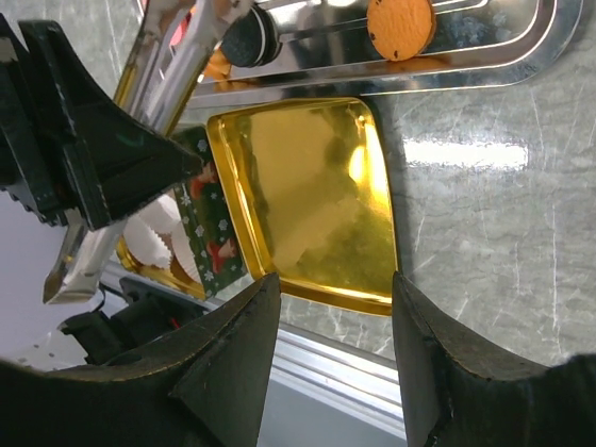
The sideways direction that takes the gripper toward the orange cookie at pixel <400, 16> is right.
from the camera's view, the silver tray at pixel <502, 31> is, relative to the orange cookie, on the right.
